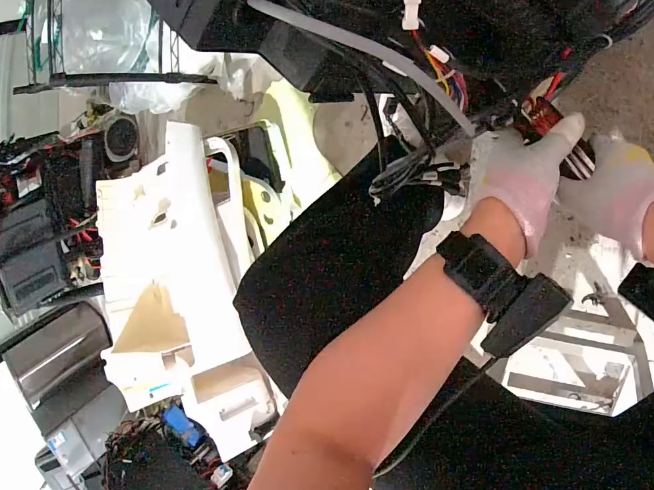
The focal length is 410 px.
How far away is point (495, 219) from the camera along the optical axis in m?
0.26

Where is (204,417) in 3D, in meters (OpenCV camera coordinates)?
(-0.219, 0.265, 0.605)

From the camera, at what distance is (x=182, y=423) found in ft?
4.36

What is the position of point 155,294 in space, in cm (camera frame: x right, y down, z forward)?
(-43.7, 11.1, 94.8)

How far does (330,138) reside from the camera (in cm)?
85.2

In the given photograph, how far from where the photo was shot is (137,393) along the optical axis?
93.0 centimetres

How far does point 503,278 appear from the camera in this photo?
0.837 feet

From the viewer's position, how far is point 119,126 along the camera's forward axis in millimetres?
1235

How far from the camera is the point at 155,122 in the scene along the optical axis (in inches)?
47.34

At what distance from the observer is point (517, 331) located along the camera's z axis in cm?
25.7

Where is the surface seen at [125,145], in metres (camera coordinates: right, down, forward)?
(-0.737, -0.338, 1.279)

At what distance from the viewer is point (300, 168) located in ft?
3.07
